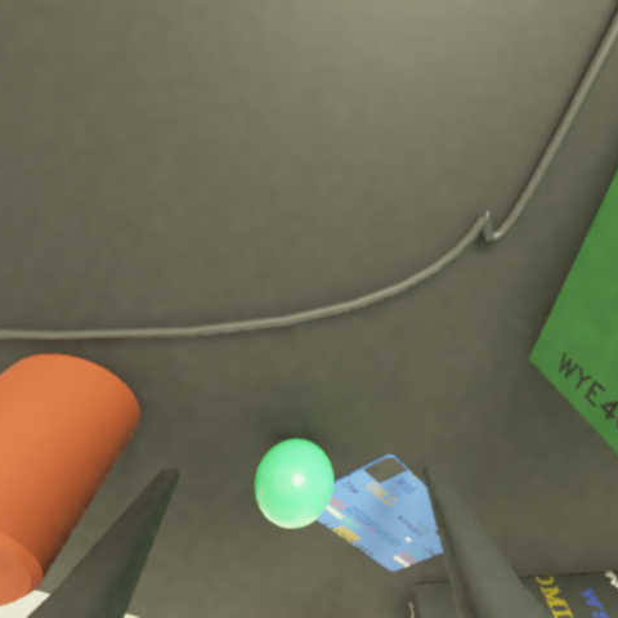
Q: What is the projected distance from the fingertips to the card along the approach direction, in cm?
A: 1.9 cm.
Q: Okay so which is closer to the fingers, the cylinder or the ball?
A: The ball.
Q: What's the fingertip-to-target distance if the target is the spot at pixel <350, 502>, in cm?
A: 5.4 cm.
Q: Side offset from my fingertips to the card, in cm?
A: Right 3.7 cm.
